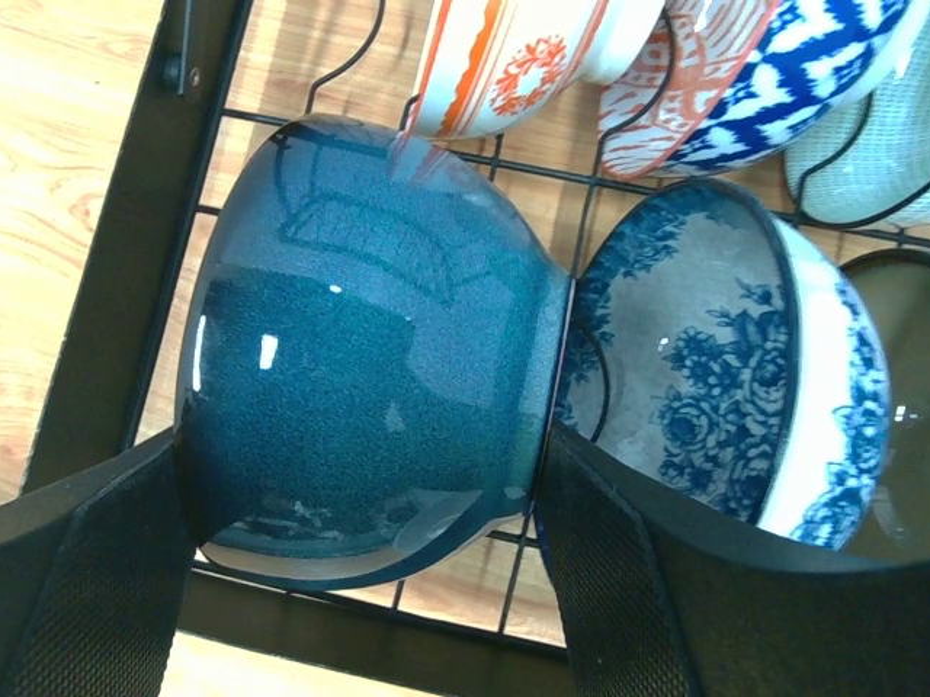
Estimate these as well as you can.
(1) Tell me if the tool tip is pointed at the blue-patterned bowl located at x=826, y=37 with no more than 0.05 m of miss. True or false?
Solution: False
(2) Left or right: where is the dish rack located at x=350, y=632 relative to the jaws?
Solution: Left
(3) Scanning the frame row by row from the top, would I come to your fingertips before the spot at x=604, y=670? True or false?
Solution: True
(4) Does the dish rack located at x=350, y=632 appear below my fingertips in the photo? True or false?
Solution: True
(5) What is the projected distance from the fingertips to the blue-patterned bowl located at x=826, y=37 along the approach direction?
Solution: 6.2 cm
